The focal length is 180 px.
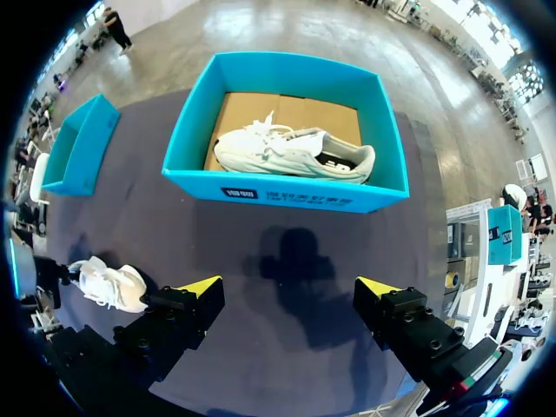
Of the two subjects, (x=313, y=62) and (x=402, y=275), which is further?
(x=402, y=275)

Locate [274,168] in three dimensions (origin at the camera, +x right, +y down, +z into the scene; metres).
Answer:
(-0.026, -0.074, 0.291)

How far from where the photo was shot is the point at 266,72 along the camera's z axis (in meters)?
0.323

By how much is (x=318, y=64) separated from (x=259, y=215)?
348mm

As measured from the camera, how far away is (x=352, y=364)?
1.029ft

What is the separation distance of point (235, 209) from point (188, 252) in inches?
5.27

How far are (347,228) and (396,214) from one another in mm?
141

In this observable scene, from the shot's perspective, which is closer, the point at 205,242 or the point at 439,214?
the point at 205,242

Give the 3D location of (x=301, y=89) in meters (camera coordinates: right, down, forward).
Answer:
(0.029, -0.305, 0.376)

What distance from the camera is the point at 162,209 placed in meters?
0.329

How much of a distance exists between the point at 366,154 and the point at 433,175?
0.349 metres

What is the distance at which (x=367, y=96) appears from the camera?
345 mm

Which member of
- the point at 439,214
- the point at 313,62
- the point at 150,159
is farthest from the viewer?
the point at 439,214

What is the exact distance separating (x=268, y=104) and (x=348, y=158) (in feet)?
0.784

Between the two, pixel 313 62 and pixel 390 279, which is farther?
pixel 390 279

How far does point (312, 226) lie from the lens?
35.9 cm

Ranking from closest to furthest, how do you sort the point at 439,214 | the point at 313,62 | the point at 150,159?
the point at 313,62 → the point at 150,159 → the point at 439,214

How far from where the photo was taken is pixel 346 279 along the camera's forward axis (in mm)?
348

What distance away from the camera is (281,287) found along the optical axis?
333 mm

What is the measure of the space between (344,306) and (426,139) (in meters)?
0.574

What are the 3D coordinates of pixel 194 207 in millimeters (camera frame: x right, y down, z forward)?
(-197, -13, 339)

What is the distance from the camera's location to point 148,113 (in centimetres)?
36.3

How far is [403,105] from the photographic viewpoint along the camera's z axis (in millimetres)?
1480
